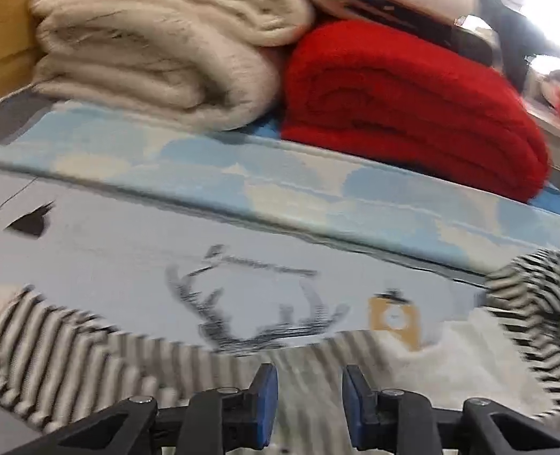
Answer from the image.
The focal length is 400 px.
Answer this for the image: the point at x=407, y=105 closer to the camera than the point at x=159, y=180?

no

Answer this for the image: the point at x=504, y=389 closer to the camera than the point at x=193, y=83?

yes

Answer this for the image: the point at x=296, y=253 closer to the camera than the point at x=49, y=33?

yes

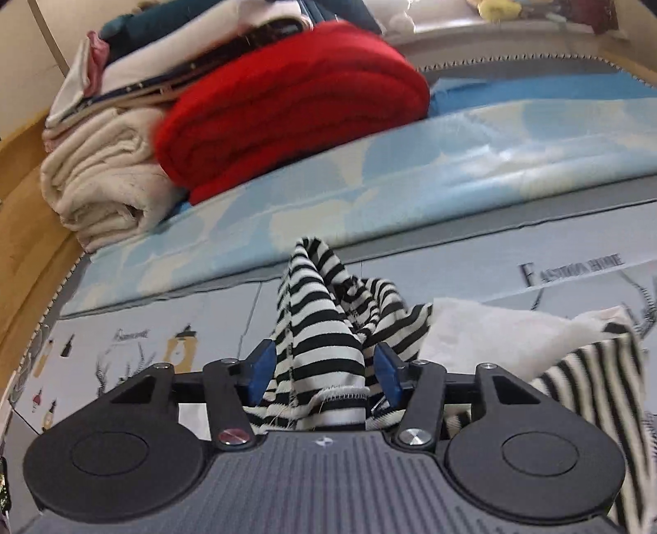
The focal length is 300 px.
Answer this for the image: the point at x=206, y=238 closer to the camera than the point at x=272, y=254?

no

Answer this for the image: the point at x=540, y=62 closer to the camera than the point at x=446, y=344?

no

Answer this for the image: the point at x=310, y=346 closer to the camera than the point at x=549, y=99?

yes

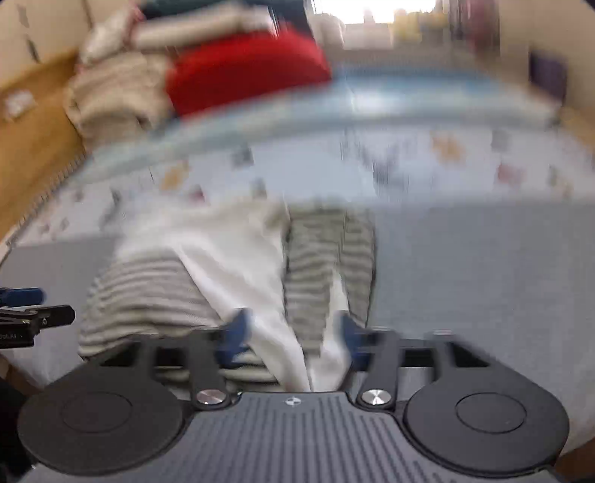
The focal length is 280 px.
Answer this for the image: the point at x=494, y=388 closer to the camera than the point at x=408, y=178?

yes

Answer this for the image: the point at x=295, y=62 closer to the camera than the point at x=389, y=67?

yes

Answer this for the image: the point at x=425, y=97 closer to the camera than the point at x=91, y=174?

yes

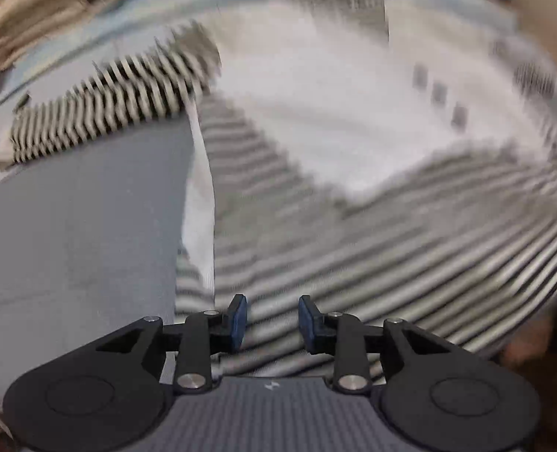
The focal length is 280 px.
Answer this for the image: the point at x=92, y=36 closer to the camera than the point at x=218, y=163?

no

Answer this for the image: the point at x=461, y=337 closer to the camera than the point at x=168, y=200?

yes

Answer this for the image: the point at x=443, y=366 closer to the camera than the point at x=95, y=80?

yes

